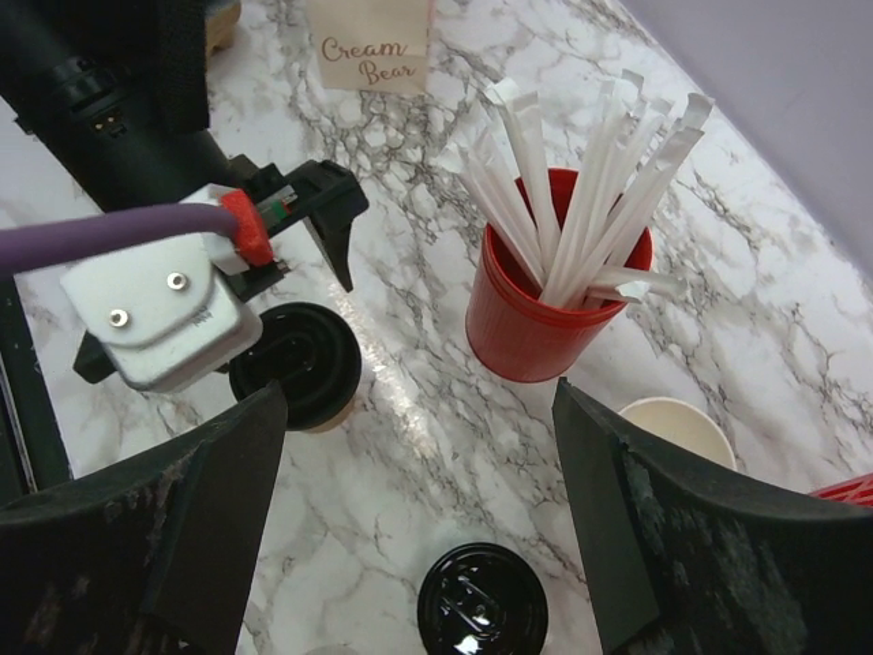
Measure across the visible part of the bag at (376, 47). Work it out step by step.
True size: about 10.9 cm
Endpoints: (315, 47), (426, 47)
Size in the image = 426 - 315 = 111 px
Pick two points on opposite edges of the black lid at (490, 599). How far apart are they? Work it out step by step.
True size: about 8.7 cm
Endpoints: (419, 599), (544, 599)
Size in the image = 544 - 419 = 125 px
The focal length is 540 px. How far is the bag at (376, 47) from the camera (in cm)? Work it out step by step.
Depth = focal length * true size / size in the image = 540 * 10.9 / 111 = 53.0 cm
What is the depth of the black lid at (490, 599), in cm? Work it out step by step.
Depth = focal length * true size / size in the image = 540 * 8.7 / 125 = 37.6 cm
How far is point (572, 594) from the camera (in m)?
0.401
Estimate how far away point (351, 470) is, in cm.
42.9
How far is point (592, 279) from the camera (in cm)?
36.3
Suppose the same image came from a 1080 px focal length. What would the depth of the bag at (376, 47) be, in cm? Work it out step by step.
Depth = focal length * true size / size in the image = 1080 * 10.9 / 111 = 106.1 cm
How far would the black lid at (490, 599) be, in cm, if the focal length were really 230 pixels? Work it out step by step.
Depth = focal length * true size / size in the image = 230 * 8.7 / 125 = 16.0 cm
